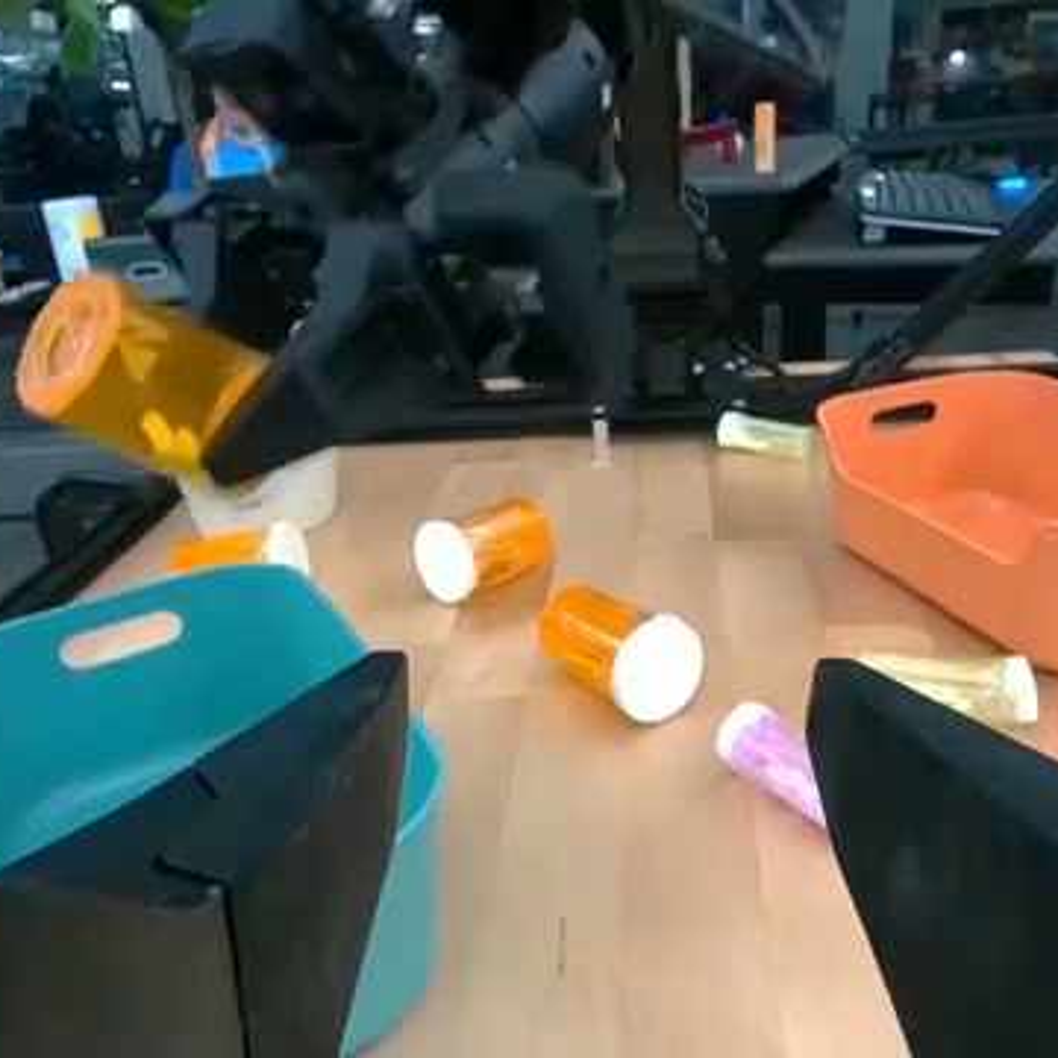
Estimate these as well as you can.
how wide the white cap at <659, 650> is, in millimetres? -> about 48 millimetres
How much is the distance from the teal bin at <60, 739> to the white cap at <659, 650>, in millimetres? -> about 257 millimetres
Quick one: depth of the white cap at <659, 650>, in millimetres? -> about 422 millimetres
